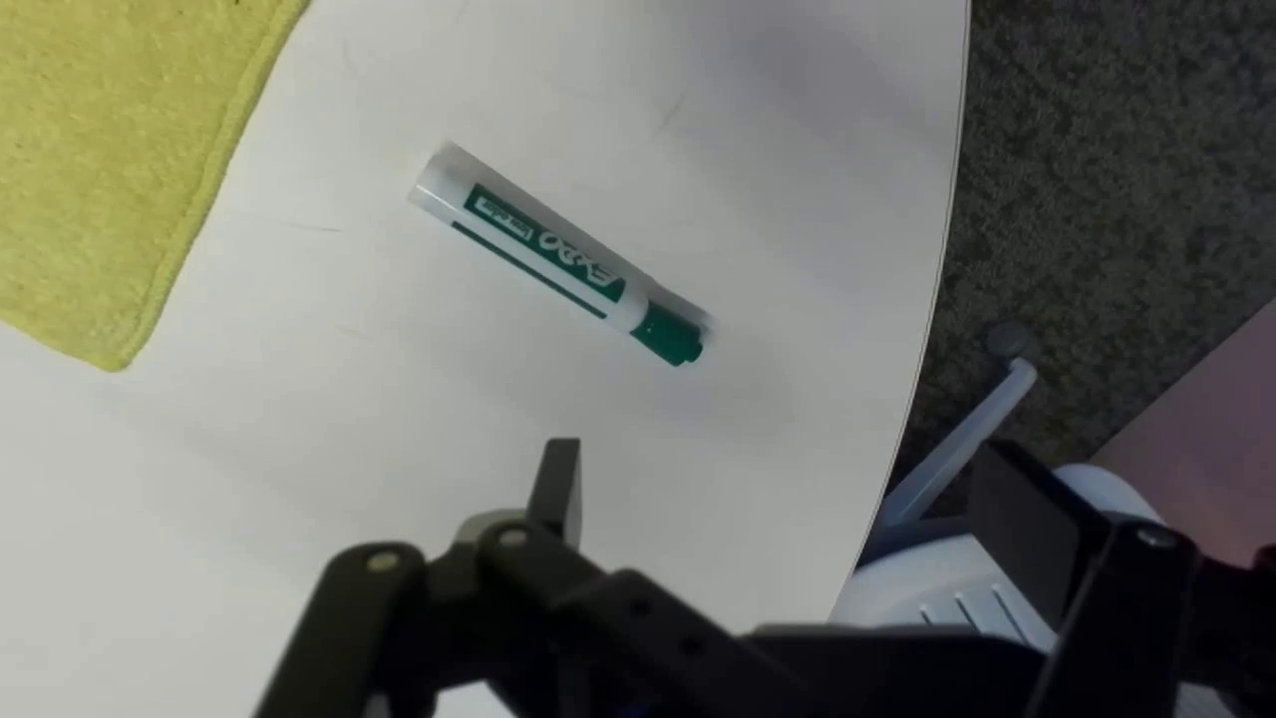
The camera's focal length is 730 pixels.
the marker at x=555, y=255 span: 4.7 in.
